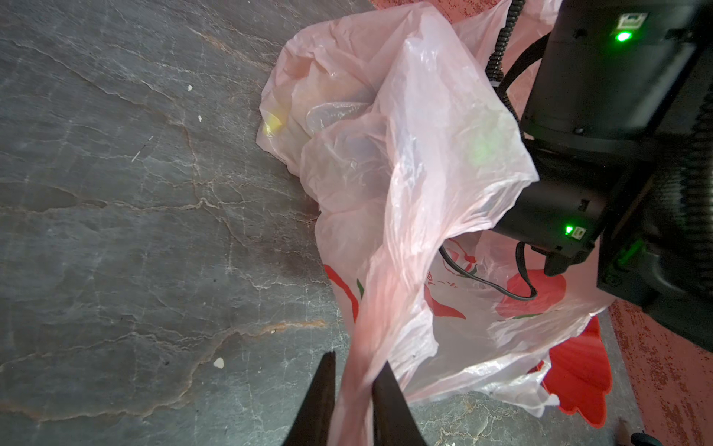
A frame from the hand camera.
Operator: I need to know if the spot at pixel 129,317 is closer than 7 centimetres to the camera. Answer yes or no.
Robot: no
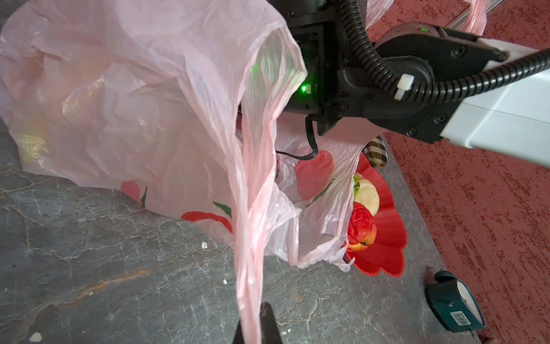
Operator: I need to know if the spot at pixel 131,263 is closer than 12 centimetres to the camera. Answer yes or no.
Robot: no
